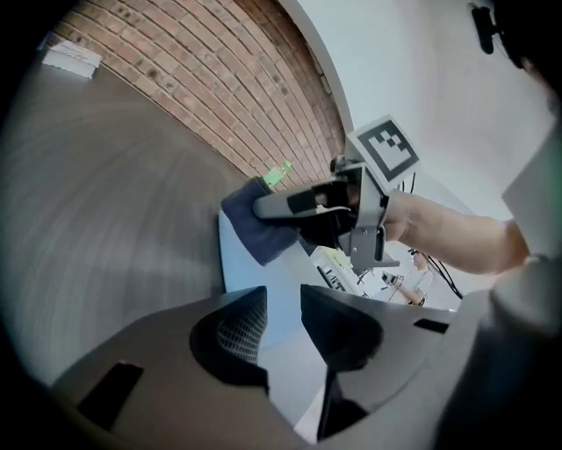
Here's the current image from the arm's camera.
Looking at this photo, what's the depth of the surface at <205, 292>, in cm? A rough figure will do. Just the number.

11

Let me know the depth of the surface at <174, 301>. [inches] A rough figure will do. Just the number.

3

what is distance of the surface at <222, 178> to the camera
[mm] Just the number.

375

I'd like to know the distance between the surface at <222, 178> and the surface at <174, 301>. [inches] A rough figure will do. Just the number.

14

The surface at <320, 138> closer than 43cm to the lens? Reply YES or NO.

NO

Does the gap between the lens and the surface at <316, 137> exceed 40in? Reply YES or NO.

NO

